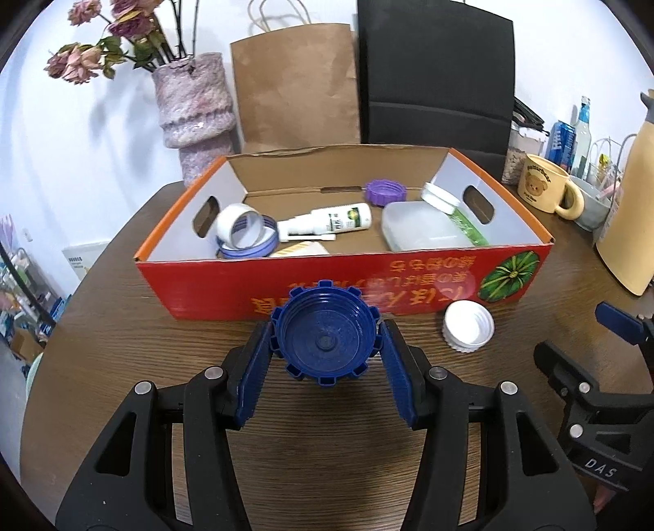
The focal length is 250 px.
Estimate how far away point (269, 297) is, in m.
0.16
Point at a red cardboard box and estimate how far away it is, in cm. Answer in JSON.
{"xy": [408, 281], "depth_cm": 15.5}
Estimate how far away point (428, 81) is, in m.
0.27
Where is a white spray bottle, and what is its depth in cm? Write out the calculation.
Pixel: (331, 222)
Opposite edges: (278, 231), (371, 217)
Apparent size = sqrt((371 - 278)^2 + (231 - 217)^2) = 94 px
Actual size ≈ 9.6 cm
Distance = focal length * actual size / apparent size = 250 * 9.6 / 94 = 25.5 cm
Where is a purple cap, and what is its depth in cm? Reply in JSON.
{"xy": [384, 190], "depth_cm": 29.8}
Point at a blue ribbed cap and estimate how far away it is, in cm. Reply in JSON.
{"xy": [325, 338], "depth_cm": 12.1}
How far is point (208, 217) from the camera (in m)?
0.25
